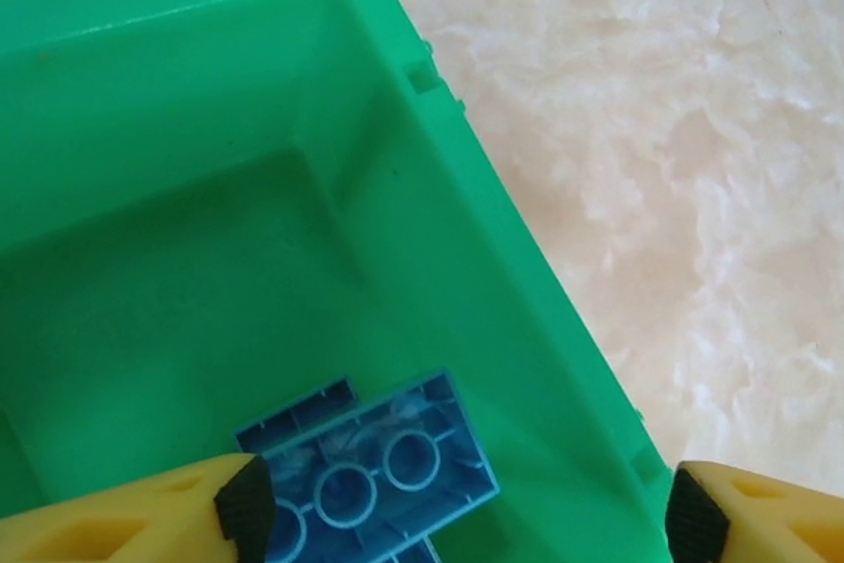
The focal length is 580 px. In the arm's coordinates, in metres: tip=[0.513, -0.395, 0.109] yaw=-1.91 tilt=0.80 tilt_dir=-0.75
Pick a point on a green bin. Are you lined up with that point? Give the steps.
Green bin: pixel (257, 210)
Spot straight below the gripper: (401, 471)
Offset right in the picture: about -0.034 m
Offset up in the picture: about 0.072 m
Picture right, in the arm's axes = (cos(yaw), sin(yaw)) = (cos(-1.91), sin(-1.91)) = (-0.333, -0.943)
Picture up, in the arm's axes = (-sin(yaw), cos(yaw)) = (0.943, -0.333)
Move = offset right * picture right + offset up * picture up = -0.034 * (-0.333, -0.943) + 0.072 * (0.943, -0.333) = (0.079, 0.008) m
Goal = tip + move = (0.513, -0.395) + (0.079, 0.008) = (0.592, -0.387) m
Length of the move = sqrt(0.079^2 + 0.008^2) = 0.079 m
Lined up (within 0.02 m)? 0.079 >= 0.02, so no
